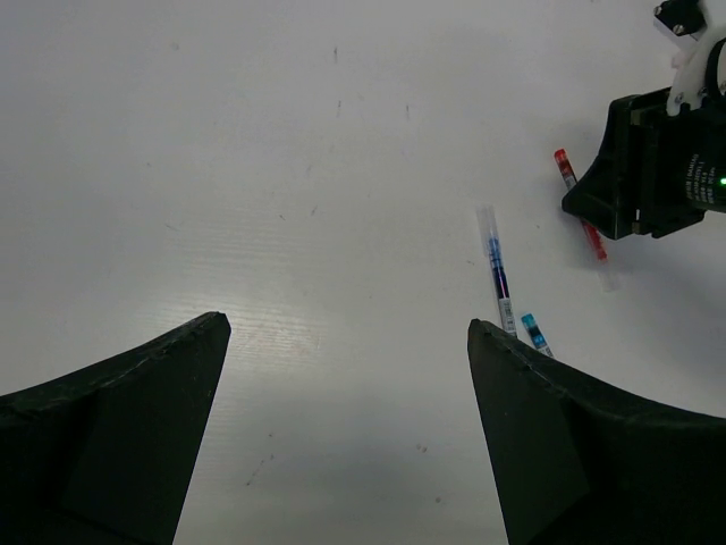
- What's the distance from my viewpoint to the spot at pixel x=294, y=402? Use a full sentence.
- The image puts the spot at pixel x=294, y=402 at a depth of 34.1cm.
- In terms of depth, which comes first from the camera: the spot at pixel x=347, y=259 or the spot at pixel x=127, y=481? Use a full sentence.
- Of the spot at pixel x=347, y=259 and the spot at pixel x=127, y=481, the camera is closer to the spot at pixel x=127, y=481.
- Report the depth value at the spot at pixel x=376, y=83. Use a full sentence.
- The spot at pixel x=376, y=83 appears at a camera distance of 41.2cm.
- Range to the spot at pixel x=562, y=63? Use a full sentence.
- Looking through the camera, the spot at pixel x=562, y=63 is about 45.2cm away.
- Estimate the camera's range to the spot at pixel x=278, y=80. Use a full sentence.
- Looking through the camera, the spot at pixel x=278, y=80 is about 39.8cm away.
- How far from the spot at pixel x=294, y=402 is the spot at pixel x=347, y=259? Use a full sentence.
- The distance separating the spot at pixel x=347, y=259 and the spot at pixel x=294, y=402 is roughly 12.1cm.
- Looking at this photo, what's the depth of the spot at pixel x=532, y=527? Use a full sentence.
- Judging by eye, the spot at pixel x=532, y=527 is 9.3cm from the camera.
